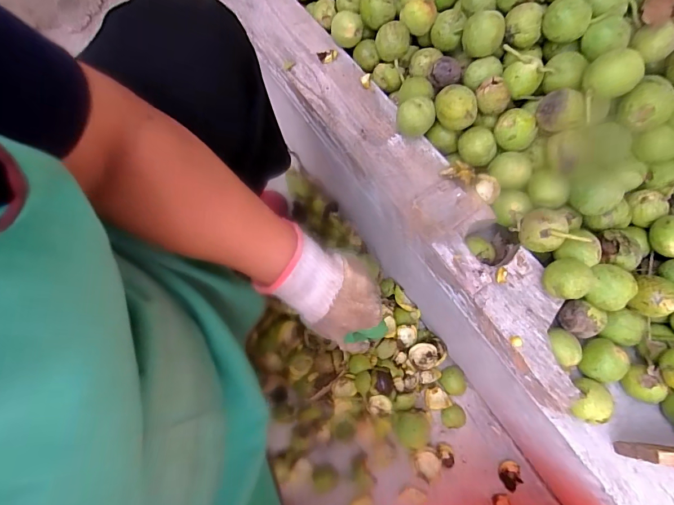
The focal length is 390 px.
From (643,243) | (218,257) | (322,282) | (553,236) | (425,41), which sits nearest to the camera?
(218,257)

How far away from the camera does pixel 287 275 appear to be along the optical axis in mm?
329

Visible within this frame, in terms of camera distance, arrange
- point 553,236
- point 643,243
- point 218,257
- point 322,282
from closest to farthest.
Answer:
point 218,257, point 322,282, point 553,236, point 643,243

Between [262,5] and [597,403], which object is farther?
[262,5]

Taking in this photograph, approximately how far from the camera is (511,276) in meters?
0.424

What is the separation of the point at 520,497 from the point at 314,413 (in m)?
0.318

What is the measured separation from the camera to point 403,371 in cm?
61.5

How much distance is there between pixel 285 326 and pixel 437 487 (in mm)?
327

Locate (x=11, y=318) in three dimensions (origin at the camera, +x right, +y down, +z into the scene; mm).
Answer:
(-107, 22, 128)

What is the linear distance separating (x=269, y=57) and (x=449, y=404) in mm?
579

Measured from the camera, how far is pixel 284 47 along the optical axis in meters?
0.529

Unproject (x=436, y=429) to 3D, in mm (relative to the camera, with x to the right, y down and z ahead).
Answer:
(153, 273, 600)

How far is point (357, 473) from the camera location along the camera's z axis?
1.857 ft

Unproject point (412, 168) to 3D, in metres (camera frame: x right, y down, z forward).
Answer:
(0.091, -0.101, 0.469)

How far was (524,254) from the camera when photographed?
428 millimetres

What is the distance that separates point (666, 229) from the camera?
0.409 meters

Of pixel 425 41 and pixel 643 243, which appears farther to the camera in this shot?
pixel 425 41

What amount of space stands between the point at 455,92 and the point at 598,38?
0.163m

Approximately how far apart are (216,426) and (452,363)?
399mm

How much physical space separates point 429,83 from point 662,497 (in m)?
0.525

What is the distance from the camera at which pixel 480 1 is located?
44.8cm

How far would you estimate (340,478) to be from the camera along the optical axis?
0.565 metres

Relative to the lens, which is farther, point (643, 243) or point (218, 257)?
point (643, 243)
